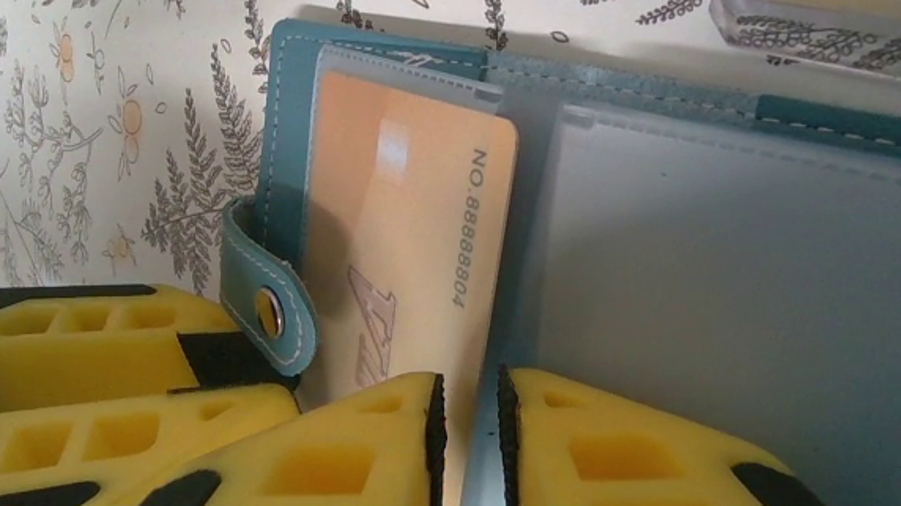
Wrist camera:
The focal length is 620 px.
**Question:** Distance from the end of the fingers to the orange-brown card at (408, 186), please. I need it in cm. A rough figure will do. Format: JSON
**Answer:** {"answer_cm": 3}

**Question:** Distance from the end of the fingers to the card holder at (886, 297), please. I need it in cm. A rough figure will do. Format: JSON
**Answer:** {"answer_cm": 6}

